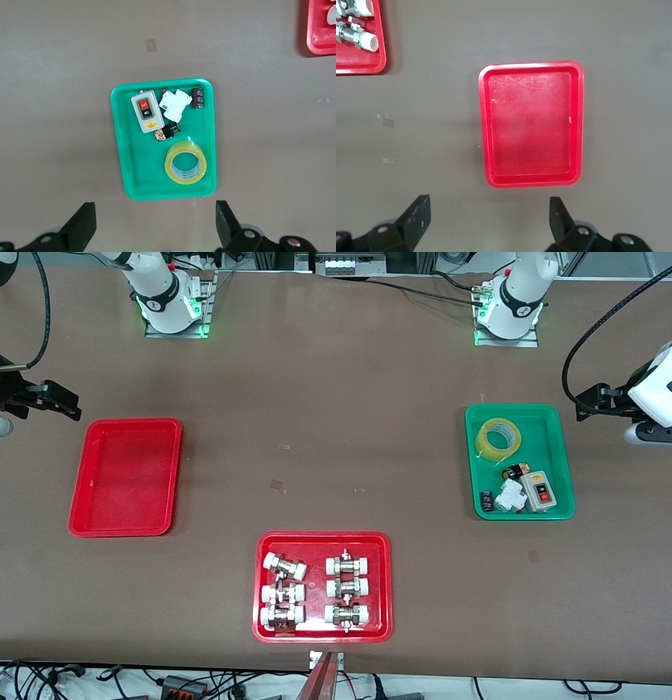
fingertip-to-switch box at (145,111) distance:
35.8cm.
